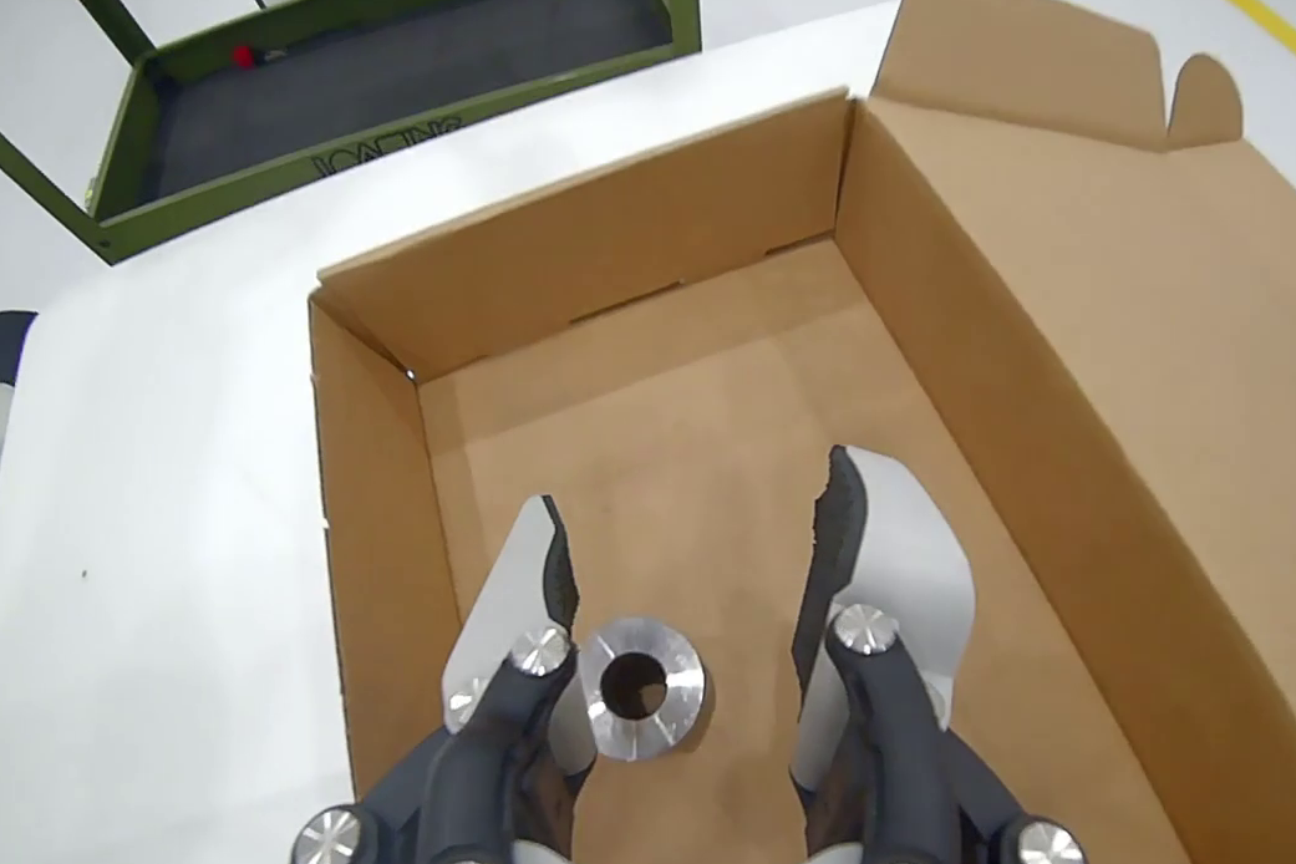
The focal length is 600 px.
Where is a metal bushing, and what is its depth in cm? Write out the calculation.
Pixel: (636, 689)
Edges: (626, 616), (663, 753)
Span in the image = sqrt((663 - 626)**2 + (753 - 616)**2) = 142 px
Physical span ~ 3.7 cm
Distance from the camera = focal length * physical span / span in the image = 600 * 3.7 / 142 = 15.6 cm
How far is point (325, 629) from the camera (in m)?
0.233
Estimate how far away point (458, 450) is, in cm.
25.2
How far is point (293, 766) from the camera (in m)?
0.213
